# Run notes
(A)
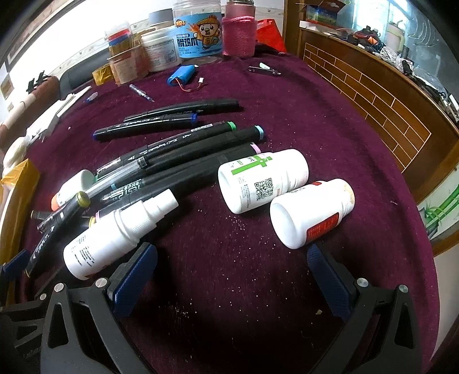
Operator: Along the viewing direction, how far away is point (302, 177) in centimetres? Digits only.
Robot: 11.3
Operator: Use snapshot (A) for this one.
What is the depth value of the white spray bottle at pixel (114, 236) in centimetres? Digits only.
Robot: 9.0
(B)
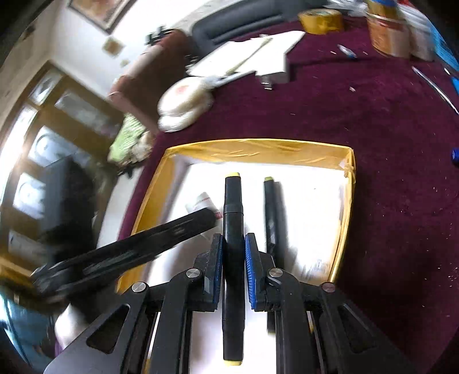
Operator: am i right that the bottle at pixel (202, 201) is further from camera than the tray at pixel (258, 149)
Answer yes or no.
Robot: Yes
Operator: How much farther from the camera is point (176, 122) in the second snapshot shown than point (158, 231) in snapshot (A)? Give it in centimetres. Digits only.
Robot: 18.9
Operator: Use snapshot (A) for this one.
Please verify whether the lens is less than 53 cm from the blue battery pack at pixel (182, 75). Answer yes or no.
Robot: Yes
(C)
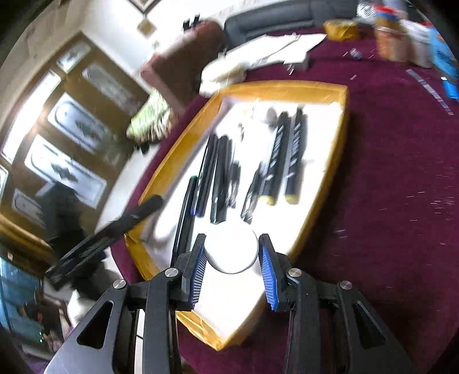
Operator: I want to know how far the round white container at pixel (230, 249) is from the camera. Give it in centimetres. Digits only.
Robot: 10.0
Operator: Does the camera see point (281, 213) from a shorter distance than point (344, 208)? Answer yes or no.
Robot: No
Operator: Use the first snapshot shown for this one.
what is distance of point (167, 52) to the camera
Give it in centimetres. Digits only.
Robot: 27.0
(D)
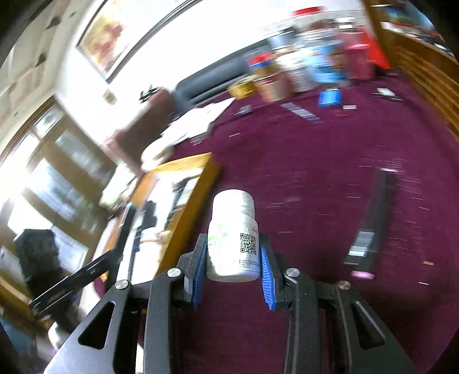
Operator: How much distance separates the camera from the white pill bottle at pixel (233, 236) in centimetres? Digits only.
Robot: 9.8
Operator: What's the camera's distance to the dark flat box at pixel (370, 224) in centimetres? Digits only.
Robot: 15.0
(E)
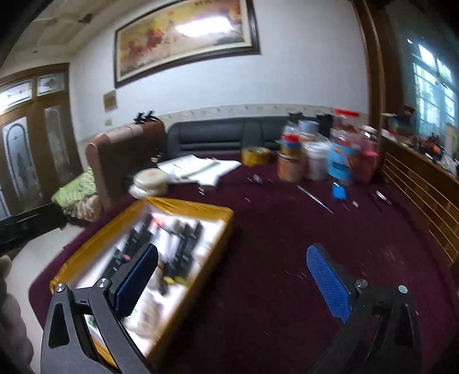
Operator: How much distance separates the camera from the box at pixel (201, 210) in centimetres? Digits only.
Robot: 34.8
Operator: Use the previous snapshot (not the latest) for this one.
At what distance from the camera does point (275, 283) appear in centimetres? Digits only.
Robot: 6.9
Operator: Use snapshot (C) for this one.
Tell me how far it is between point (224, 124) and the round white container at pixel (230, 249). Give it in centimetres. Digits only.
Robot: 22.6
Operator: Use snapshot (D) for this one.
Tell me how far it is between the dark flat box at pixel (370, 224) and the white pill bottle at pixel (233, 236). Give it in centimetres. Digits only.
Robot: 16.4
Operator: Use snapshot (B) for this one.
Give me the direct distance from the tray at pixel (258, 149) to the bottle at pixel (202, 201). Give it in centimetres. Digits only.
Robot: 9.0
